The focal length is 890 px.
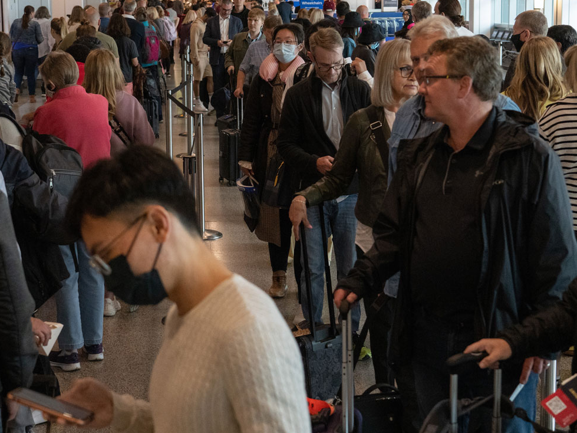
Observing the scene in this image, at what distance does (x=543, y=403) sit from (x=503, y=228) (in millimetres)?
476

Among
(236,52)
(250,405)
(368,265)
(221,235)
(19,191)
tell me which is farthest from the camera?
(236,52)

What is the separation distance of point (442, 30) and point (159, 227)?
214cm

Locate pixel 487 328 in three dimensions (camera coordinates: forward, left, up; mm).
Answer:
(2468, -546, -309)

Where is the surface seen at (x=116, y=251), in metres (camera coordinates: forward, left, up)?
(1.44, 0.28, -0.06)

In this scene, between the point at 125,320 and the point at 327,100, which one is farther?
the point at 125,320

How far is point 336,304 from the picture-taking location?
8.49ft

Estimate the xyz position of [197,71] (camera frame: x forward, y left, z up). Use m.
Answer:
(14.54, 1.50, 2.39)

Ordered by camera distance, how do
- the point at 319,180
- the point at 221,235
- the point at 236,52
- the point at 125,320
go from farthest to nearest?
the point at 236,52 > the point at 221,235 > the point at 125,320 > the point at 319,180

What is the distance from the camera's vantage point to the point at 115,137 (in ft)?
17.9

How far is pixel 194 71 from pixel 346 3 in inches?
148

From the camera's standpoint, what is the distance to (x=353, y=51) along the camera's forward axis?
8.49 m

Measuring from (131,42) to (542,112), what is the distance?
6608 mm

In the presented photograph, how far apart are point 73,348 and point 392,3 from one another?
30023 mm

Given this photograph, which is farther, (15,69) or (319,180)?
(15,69)

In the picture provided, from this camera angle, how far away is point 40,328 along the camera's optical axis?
9.44ft

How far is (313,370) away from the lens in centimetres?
372

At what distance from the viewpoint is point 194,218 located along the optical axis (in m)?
1.48

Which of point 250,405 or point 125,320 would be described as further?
point 125,320

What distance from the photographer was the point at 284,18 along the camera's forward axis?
1517 cm

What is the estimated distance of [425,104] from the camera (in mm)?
2828

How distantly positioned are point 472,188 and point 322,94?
2272 millimetres

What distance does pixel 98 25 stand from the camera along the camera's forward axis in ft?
47.5
